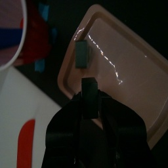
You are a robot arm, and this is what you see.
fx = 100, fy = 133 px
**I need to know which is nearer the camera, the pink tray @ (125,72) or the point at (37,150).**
The pink tray @ (125,72)

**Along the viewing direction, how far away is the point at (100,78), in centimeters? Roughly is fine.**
20 cm

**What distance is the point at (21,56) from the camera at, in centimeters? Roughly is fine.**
12 cm

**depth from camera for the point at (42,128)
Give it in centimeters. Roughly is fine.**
24 cm

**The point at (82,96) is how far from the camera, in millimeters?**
123 mm

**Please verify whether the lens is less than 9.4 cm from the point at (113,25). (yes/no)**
No

